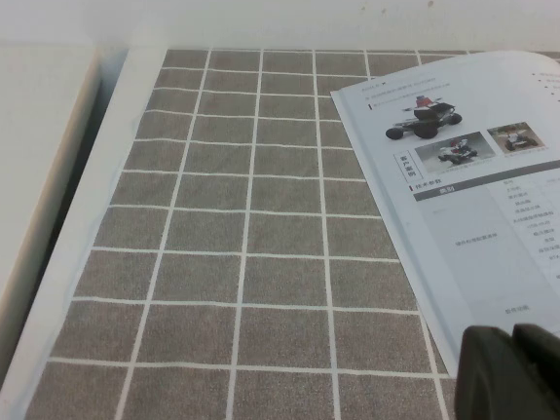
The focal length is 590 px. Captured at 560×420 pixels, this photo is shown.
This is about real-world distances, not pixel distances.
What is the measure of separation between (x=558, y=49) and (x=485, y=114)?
22.0 cm

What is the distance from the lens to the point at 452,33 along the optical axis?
589 millimetres

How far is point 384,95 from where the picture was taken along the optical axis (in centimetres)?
49.6

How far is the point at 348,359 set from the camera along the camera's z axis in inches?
11.26

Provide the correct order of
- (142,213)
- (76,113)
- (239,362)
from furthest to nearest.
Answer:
(76,113) → (142,213) → (239,362)

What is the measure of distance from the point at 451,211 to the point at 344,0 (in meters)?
0.28

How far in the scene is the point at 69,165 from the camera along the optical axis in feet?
1.41

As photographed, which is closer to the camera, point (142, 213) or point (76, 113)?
point (142, 213)

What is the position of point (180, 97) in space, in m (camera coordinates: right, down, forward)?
(-0.082, -0.092, 0.487)

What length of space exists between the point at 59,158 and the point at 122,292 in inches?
6.00

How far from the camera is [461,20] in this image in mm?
581

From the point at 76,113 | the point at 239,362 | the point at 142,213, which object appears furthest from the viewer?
the point at 76,113

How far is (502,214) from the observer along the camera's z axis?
1.190 feet

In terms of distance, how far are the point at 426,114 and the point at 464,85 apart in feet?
0.18

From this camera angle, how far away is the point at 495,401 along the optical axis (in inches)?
3.33

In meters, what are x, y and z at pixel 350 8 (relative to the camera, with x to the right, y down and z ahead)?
(0.067, -0.193, 0.570)

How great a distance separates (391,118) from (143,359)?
278mm

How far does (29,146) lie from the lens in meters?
0.43

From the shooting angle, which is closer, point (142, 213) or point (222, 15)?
point (142, 213)

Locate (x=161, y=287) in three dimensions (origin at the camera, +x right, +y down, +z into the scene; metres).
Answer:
(-0.065, 0.043, 0.320)

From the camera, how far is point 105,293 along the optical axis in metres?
0.32

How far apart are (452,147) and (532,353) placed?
0.34 m

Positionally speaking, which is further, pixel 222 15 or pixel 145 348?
pixel 222 15
